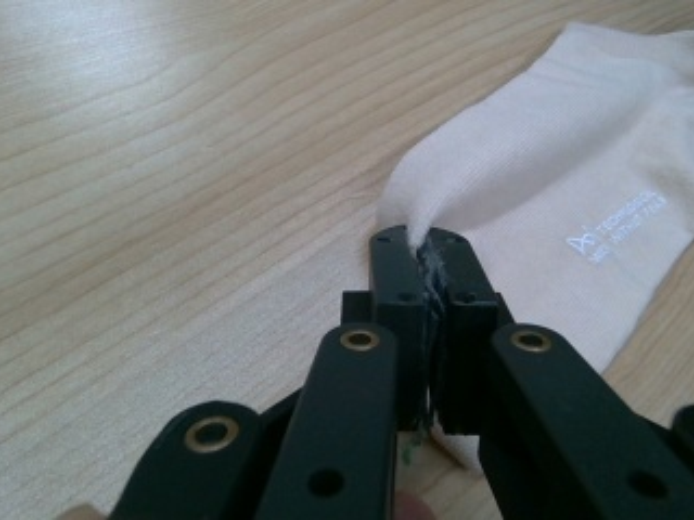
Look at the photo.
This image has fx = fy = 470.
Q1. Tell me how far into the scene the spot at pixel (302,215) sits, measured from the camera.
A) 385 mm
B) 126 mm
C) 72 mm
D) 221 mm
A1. B

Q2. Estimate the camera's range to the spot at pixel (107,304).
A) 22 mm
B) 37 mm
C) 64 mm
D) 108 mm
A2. D

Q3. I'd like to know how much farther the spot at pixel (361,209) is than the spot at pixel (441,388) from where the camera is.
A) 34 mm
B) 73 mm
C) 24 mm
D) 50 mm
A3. D

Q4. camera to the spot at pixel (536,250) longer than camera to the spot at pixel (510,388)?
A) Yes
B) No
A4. A

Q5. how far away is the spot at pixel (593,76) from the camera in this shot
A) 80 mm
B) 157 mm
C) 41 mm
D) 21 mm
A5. B

